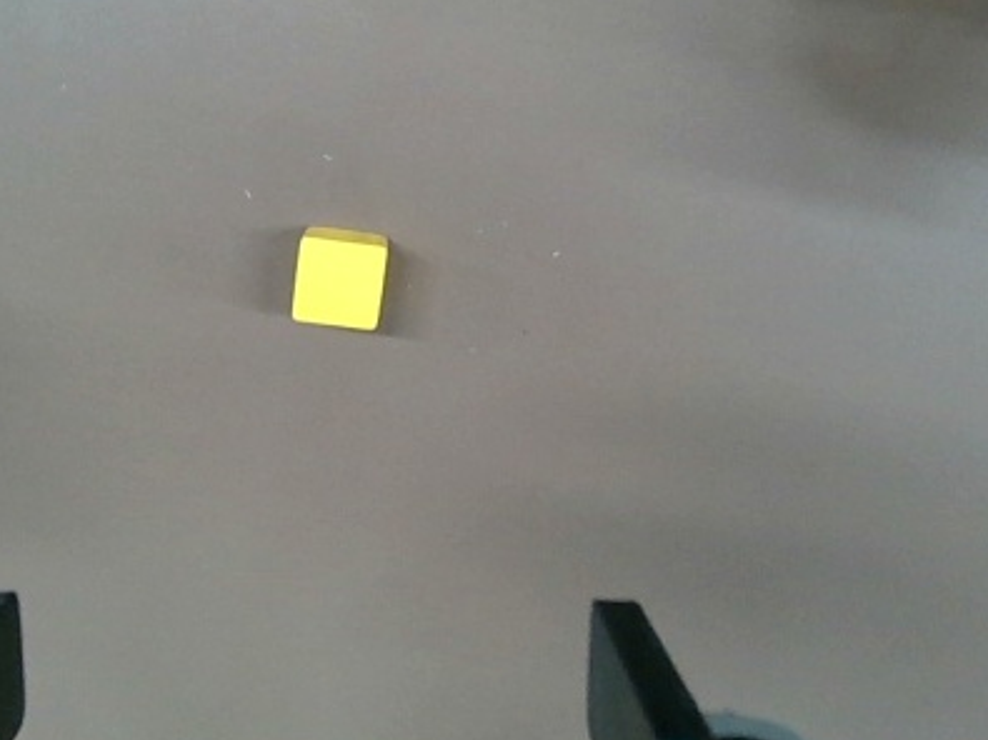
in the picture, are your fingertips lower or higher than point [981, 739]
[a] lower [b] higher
[b] higher
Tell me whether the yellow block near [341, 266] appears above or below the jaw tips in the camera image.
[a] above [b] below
[a] above
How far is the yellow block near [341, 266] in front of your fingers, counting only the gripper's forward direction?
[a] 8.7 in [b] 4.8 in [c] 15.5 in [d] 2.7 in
[c] 15.5 in
